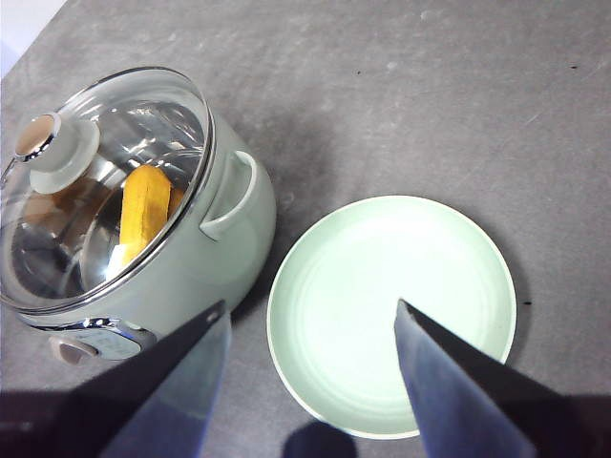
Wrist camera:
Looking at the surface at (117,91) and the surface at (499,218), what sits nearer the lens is the surface at (499,218).
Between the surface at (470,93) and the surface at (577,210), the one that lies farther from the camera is the surface at (470,93).
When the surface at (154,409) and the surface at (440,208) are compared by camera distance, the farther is the surface at (440,208).
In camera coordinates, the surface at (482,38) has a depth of 475mm.
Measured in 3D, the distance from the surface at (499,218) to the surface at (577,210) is 57mm.
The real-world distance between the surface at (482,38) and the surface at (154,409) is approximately 510mm.
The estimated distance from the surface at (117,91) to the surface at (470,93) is 354mm.
